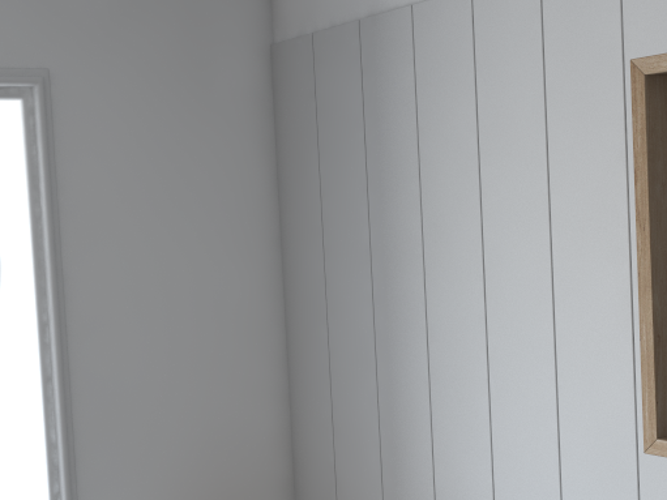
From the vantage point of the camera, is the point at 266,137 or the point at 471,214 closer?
the point at 471,214

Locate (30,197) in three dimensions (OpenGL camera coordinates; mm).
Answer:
(-573, 99, -2144)

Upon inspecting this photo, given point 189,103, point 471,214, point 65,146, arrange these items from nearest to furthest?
point 471,214 → point 65,146 → point 189,103

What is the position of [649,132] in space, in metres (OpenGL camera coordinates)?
(0.35, 0.13, -1.34)

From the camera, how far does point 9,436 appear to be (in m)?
2.31

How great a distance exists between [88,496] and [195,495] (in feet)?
0.79

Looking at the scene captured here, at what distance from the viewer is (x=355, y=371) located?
90.0 inches

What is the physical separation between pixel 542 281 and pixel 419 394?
38cm

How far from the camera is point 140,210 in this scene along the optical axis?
7.45ft

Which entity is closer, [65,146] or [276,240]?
[65,146]

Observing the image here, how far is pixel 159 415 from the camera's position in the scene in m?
2.30

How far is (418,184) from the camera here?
2.10 m

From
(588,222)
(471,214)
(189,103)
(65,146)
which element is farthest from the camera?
(189,103)

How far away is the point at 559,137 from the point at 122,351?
0.95 meters

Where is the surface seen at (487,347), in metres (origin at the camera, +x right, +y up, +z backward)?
(0.26, -0.17, -1.99)

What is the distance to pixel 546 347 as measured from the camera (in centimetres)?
188

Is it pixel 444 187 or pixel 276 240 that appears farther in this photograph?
pixel 276 240

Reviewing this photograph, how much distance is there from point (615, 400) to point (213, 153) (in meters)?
1.00

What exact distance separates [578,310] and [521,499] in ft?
1.15

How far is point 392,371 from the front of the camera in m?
2.19

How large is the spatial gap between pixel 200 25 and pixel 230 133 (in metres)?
0.23

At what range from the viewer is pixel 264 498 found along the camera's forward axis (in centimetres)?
244

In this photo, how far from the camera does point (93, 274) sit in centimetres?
221
